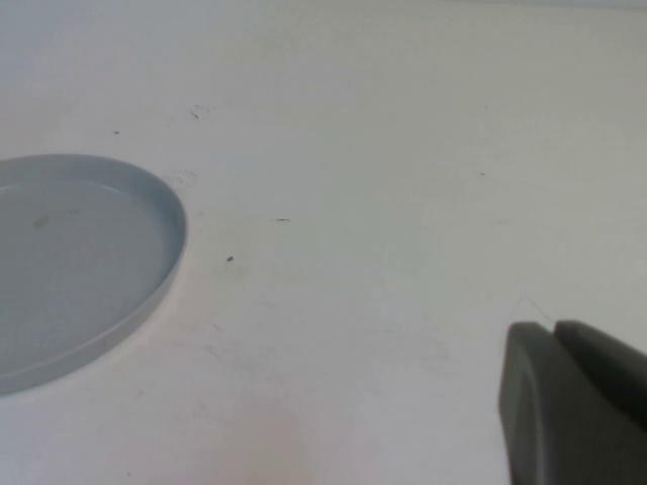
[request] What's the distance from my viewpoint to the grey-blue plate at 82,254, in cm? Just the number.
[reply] 33.2
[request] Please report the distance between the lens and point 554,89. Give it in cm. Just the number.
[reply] 50.3
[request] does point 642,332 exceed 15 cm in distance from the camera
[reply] Yes.
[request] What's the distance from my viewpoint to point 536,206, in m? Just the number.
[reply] 0.378
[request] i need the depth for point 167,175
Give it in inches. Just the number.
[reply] 15.5
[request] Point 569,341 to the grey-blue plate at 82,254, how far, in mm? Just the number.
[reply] 283
